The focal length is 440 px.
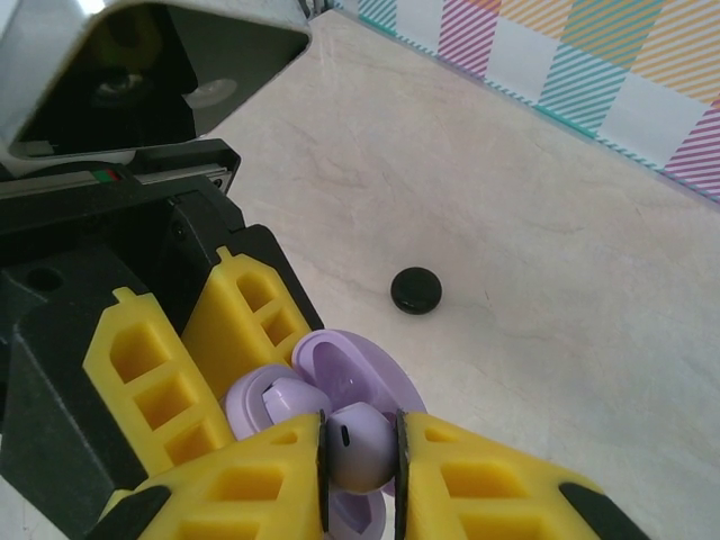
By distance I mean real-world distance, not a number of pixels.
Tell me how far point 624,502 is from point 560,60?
481 millimetres

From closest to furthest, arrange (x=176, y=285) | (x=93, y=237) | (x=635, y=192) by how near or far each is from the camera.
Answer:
1. (x=93, y=237)
2. (x=176, y=285)
3. (x=635, y=192)

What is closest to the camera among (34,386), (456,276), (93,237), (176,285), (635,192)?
(34,386)

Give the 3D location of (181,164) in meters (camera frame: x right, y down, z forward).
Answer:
(-0.051, -0.031, 0.129)

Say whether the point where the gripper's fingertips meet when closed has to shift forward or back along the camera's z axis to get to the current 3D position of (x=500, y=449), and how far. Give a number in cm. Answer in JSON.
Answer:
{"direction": "back", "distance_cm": 2.1}

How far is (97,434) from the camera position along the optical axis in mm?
77

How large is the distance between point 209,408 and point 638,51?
56.9cm

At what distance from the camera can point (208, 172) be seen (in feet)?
0.448

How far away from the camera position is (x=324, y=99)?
612 millimetres

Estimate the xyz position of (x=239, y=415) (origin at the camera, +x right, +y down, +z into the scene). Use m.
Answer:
(-0.024, 0.030, 0.093)

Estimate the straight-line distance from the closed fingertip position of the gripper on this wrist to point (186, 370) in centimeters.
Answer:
4.0

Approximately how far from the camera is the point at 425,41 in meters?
0.670

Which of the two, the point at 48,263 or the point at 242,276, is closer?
the point at 48,263

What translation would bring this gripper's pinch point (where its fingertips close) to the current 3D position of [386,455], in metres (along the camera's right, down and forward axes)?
(0.004, -0.001, -0.010)

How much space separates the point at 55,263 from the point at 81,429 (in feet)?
0.106

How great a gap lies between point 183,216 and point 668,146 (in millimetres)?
581

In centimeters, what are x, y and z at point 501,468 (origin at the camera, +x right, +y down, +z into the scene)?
(2.3, 3.0, 6.8)

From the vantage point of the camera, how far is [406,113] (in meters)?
0.587

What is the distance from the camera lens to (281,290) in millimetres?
121

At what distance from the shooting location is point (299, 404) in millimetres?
95

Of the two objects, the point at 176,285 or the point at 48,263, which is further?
the point at 176,285

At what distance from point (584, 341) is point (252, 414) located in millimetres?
394

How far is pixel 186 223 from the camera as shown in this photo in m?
0.111

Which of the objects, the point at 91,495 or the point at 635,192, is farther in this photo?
the point at 635,192

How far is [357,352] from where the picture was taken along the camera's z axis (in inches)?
4.19

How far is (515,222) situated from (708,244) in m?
0.195

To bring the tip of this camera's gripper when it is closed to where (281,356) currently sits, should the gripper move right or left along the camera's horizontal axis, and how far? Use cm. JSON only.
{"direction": "left", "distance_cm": 2.0}
